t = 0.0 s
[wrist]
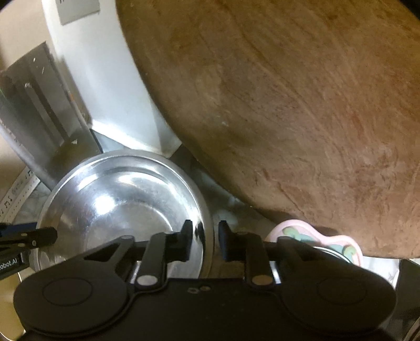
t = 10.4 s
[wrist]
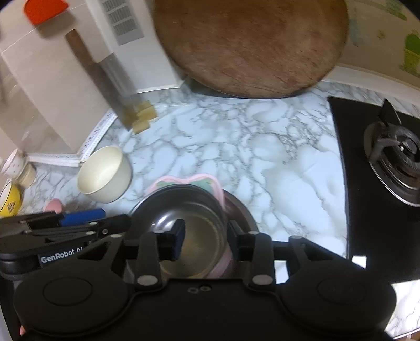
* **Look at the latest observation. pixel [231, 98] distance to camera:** 45 centimetres
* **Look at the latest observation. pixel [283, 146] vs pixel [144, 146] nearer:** pixel [283, 146]
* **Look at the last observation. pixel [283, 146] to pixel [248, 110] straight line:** 13 centimetres
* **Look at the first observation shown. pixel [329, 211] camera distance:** 14 centimetres
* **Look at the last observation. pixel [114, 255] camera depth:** 7 centimetres
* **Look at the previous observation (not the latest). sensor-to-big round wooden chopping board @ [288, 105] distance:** 9 centimetres
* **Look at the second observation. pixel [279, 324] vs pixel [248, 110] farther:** pixel [248, 110]
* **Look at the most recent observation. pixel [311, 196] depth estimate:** 27 centimetres
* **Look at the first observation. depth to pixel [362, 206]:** 11 centimetres
